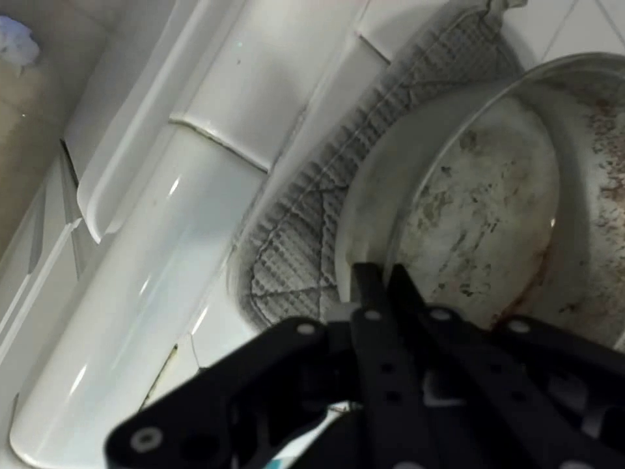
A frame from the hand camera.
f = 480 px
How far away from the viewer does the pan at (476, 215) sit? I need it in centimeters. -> 23.6 cm.
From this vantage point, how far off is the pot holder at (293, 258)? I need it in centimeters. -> Approximately 22.8 cm.
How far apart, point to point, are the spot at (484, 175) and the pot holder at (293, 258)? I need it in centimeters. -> About 10.0 cm, straight-line.
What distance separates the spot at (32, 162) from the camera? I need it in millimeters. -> 973 mm from the camera.
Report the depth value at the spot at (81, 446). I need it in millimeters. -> 200 mm from the camera.
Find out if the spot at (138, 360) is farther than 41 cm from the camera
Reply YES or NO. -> NO.
